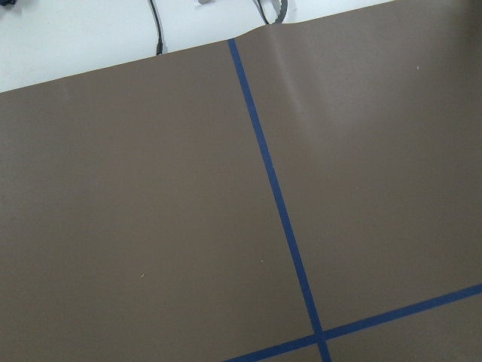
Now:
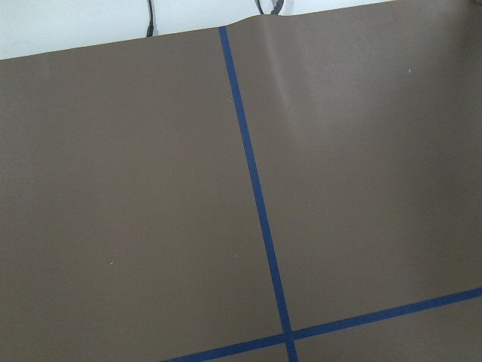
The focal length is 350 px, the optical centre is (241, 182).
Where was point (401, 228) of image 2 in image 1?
[423, 223]
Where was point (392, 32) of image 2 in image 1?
[397, 31]
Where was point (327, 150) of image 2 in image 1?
[343, 151]
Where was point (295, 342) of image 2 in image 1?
[327, 341]
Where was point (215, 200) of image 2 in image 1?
[237, 208]
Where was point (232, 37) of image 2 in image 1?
[241, 48]
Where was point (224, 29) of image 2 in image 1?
[233, 41]
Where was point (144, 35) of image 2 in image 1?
[154, 53]
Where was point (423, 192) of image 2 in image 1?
[441, 186]
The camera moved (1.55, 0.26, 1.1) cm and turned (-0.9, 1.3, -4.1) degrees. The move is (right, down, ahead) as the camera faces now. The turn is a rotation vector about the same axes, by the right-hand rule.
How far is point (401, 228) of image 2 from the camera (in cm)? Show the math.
Same point in image 1: (423, 223)
Lens distortion: small
With the camera's turn undone = (423, 223) rotated by (0.9, -1.3, 4.1) degrees = (410, 229)
Disparity in x = 410 - 401 = 9 px, too small to triangulate
Estimated depth ≈ 42.8 cm
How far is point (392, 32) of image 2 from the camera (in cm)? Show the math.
Same point in image 1: (397, 31)
Lens distortion: small
With the camera's turn undone = (397, 31) rotated by (0.9, -1.3, 4.1) degrees = (399, 37)
Disparity in x = 399 - 392 = 7 px, too small to triangulate
Estimated depth ≈ 48.3 cm
